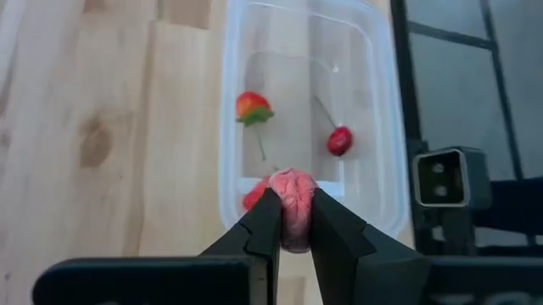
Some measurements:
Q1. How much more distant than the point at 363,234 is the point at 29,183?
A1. 99 mm

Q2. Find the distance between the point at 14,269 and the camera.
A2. 157 mm

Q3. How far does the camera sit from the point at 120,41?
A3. 200 mm

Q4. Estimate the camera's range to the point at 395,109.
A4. 259 mm

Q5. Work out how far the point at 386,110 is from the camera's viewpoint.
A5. 255 mm

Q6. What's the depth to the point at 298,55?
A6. 241 mm

